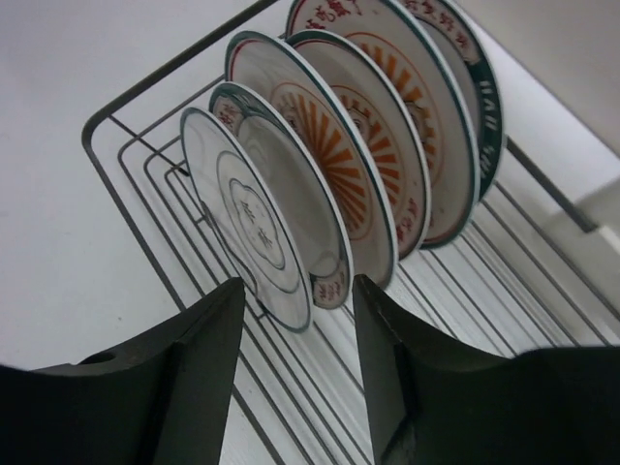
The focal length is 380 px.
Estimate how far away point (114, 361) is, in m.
0.072
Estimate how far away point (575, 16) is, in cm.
31.1
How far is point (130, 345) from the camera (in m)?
0.085
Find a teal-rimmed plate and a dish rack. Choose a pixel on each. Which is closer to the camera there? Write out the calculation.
Teal-rimmed plate: at (244, 217), depth ~ 30.5 cm
Dish rack: at (487, 290), depth ~ 34.8 cm
Comparison: 30.5 < 34.8
Closer: teal-rimmed plate
